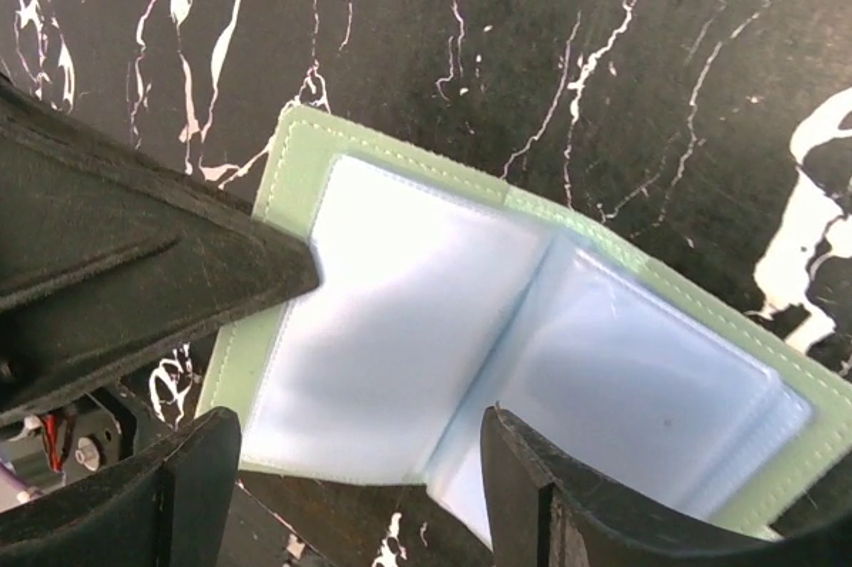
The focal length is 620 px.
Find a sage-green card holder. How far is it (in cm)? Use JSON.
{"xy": [486, 305], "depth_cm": 16.3}
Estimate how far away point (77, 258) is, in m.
0.13
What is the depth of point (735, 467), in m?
0.15
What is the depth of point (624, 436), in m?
0.16
